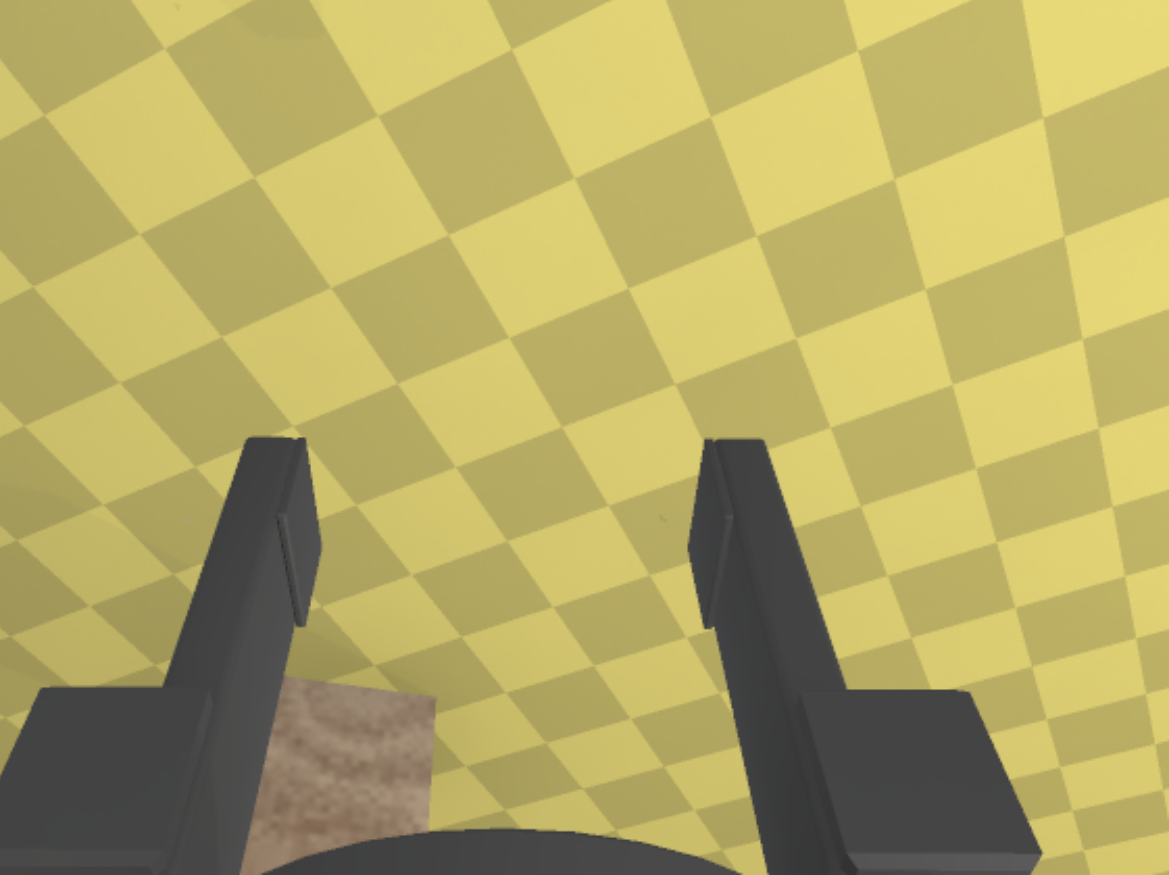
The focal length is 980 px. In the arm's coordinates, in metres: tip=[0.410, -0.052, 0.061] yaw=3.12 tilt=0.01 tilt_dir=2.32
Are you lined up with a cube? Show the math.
Cube: at (340, 771)
Where the gripper would land: (504, 353)
Gap right in the picture: about -0.035 m
Gap up in the picture: about -0.095 m
Picture right, in the arm's axes = (cos(yaw), sin(yaw)) = (cos(3.12), sin(3.12)) = (-1.000, 0.022)
Picture up, in the arm's axes = (-sin(yaw), cos(yaw)) = (-0.022, -1.000)
Move = gap right * picture right + gap up * picture up = -0.035 * (-1.000, 0.022) + (-0.095) * (-0.022, -1.000) = (0.037, 0.094) m
New position = tip + move = (0.410, -0.052) + (0.037, 0.094) = (0.447, 0.042) m
Length of the move = sqrt(0.037^2 + 0.094^2) = 0.101 m
Lined up (within 0.02 m)? 0.101 >= 0.02, so no
